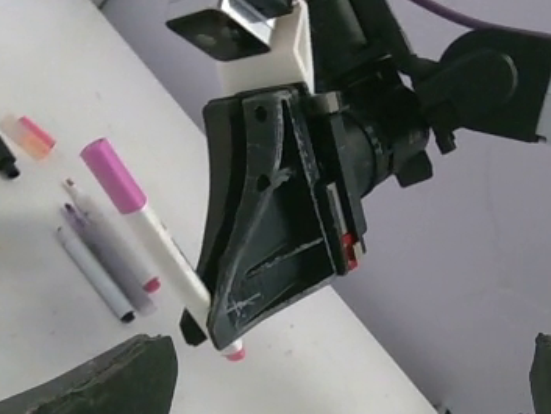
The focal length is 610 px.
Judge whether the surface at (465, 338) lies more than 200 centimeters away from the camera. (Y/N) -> N.
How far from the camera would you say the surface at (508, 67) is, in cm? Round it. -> 34
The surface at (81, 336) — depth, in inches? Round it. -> 16
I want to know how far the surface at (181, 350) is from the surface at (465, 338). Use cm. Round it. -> 42
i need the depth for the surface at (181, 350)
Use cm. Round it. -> 46
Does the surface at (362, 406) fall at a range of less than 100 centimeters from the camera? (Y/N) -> Y.
